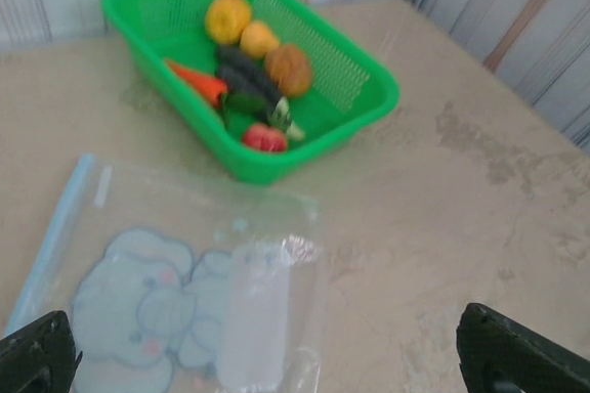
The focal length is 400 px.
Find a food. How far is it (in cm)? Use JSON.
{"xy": [288, 69], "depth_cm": 56.4}
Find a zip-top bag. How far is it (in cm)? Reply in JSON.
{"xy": [191, 304], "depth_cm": 39.9}
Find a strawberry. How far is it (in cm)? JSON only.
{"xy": [264, 137], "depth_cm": 47.7}
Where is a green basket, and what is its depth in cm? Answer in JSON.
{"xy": [272, 166], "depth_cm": 40.4}
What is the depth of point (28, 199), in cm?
43.9
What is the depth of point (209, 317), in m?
0.394
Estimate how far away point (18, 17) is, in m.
0.584
